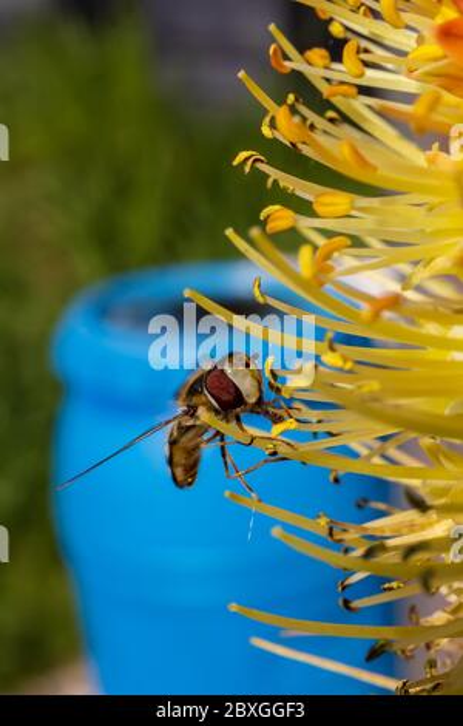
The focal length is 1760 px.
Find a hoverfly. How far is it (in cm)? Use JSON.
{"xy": [195, 433], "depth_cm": 8.6}
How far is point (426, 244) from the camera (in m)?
0.072
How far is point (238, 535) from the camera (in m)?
0.123
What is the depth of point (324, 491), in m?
0.121
